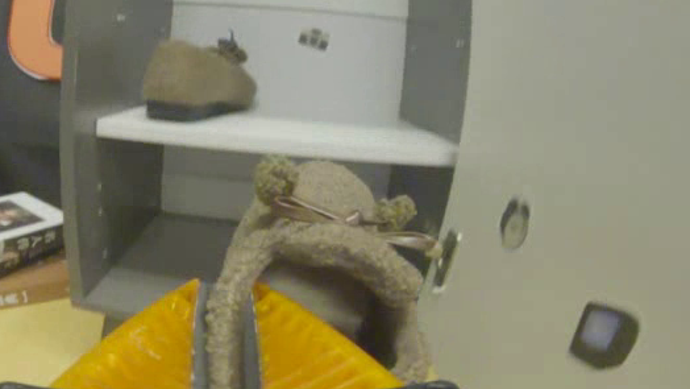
Prompt: How far apart are the grey shoe cabinet at (127,33) and the spot at (191,56) in real space, point to point, in m? No need to be exact. Just the number.
Response: 0.10

Prompt: Which of these two is further from the camera: the spot at (173,278), the spot at (191,56)?
Response: spot at (173,278)

Prompt: Can you tell how far the grey shoe cabinet at (127,33) is from the camera, in m? No need to be exact. Just the number.
Response: 0.38

Prompt: So how far away from us is the spot at (33,34) in this picture, in m? No need to be exact. Just the number.
Response: 0.65

Prompt: Distance from the spot at (353,376) to the spot at (456,73), in m? No need to be exact. Just the number.
Response: 0.39

